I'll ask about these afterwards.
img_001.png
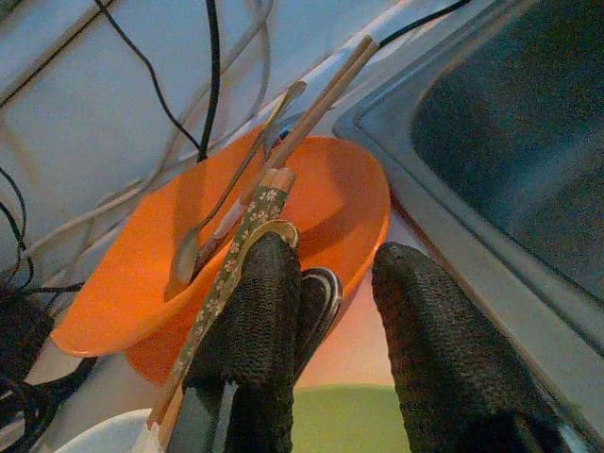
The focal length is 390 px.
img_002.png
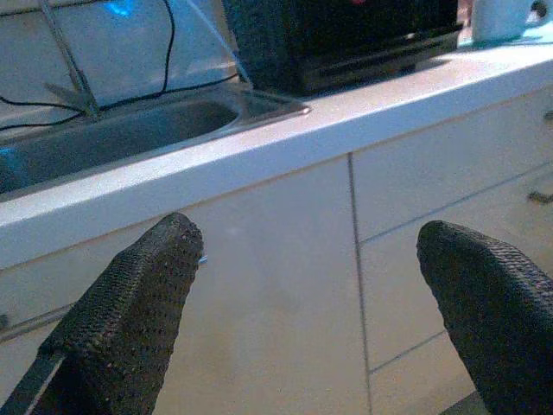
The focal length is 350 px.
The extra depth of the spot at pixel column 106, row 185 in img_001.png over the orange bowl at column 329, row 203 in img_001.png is 14.1 centimeters.
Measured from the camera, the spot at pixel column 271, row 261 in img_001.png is 8.5 centimeters away.
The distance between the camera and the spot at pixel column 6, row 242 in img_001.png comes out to 43.3 centimeters.
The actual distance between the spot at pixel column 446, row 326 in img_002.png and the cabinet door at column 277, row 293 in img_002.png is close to 35.4 centimeters.
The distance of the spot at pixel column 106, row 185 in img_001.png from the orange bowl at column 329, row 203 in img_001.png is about 27.3 centimeters.
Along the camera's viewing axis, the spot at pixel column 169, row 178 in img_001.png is 40.9 centimeters out.
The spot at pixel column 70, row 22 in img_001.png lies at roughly 32.3 centimeters from the camera.
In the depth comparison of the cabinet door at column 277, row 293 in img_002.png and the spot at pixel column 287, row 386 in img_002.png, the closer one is the cabinet door at column 277, row 293 in img_002.png.
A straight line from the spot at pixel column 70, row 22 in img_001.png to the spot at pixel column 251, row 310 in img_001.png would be 36.9 centimeters long.
